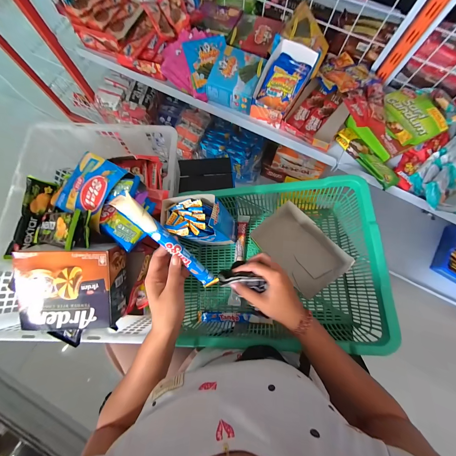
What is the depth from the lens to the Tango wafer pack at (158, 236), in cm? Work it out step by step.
Edges: (115, 196), (216, 283)
Actual size across the line of sight: about 18.4 cm
Size in the image = sqrt((216 - 115)^2 + (283 - 196)^2) = 133 px
Focal length: about 210 px
Distance from the camera = focal length * actual size / size in the image = 210 * 18.4 / 133 = 29.1 cm
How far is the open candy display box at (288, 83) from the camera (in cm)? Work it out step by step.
Edges: (302, 44), (263, 122)
Actual size across the line of sight: about 22.6 cm
Size in the image = sqrt((302 - 263)^2 + (122 - 44)^2) = 87 px
Distance from the camera = focal length * actual size / size in the image = 210 * 22.6 / 87 = 54.6 cm
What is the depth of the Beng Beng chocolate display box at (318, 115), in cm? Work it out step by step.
Edges: (336, 91), (305, 141)
Actual size across the line of sight: about 16.1 cm
Size in the image = sqrt((336 - 305)^2 + (141 - 91)^2) = 59 px
Distance from the camera = focal length * actual size / size in the image = 210 * 16.1 / 59 = 57.3 cm
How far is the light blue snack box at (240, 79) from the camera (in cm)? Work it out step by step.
Edges: (243, 51), (224, 106)
Actual size across the line of sight: about 16.0 cm
Size in the image = sqrt((243 - 224)^2 + (106 - 51)^2) = 58 px
Distance from the camera = focal length * actual size / size in the image = 210 * 16.0 / 58 = 57.9 cm
